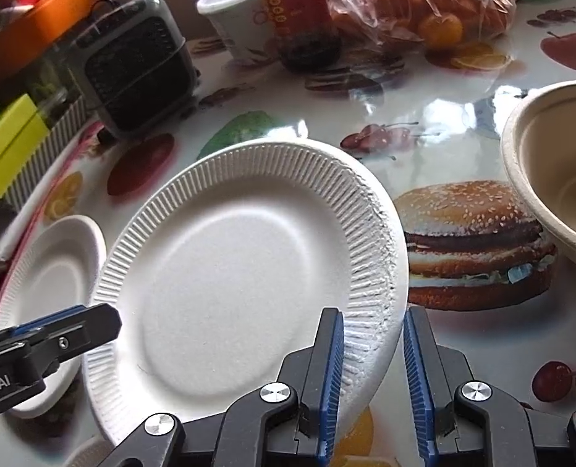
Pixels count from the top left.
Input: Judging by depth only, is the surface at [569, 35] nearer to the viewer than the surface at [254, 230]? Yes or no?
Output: No
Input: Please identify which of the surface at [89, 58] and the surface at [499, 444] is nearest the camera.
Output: The surface at [499, 444]
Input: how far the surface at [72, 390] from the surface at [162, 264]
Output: 12.4 cm
